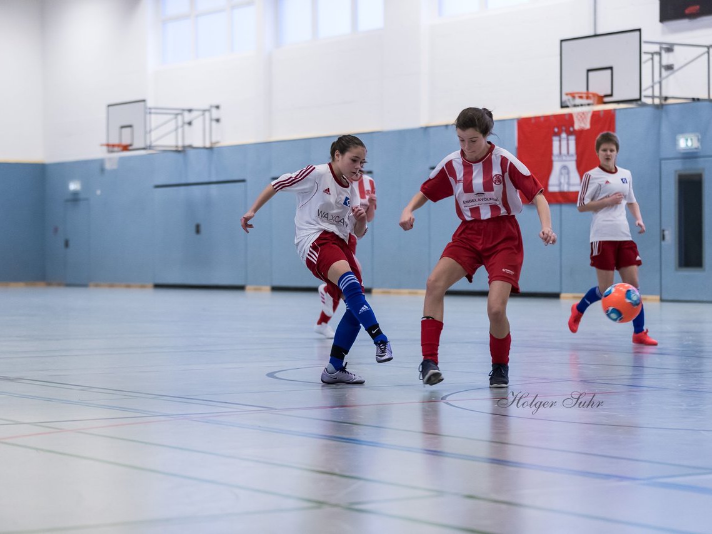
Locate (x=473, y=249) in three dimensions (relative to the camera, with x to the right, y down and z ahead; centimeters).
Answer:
(72, -11, 661)

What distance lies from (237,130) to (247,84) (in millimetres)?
1253

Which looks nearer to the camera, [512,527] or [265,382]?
[512,527]

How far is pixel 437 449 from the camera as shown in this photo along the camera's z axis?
13.9ft

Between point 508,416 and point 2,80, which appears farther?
point 2,80

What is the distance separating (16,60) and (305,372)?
28.8 metres

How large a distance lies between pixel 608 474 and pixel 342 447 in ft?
3.58

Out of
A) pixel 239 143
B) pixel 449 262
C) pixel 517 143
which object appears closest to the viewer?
pixel 449 262

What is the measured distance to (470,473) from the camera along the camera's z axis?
12.2ft

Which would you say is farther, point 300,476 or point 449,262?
point 449,262

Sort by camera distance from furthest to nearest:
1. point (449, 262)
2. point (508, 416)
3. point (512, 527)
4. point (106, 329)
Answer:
point (106, 329), point (449, 262), point (508, 416), point (512, 527)

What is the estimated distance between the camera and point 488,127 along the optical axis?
6.41 metres

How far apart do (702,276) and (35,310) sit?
11.5 meters

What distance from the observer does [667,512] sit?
313 cm

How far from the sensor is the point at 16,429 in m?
4.73

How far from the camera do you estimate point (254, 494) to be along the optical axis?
341 centimetres

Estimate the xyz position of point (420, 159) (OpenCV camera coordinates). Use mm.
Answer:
(1409, -2347, 23540)

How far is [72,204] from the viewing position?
109ft

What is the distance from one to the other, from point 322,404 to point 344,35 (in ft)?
66.1

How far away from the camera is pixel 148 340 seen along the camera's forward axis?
1038 centimetres

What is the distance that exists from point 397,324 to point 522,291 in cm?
951

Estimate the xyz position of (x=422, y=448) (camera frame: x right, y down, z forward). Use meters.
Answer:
(0.27, 0.72, 4.28)

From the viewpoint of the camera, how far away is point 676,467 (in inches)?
152
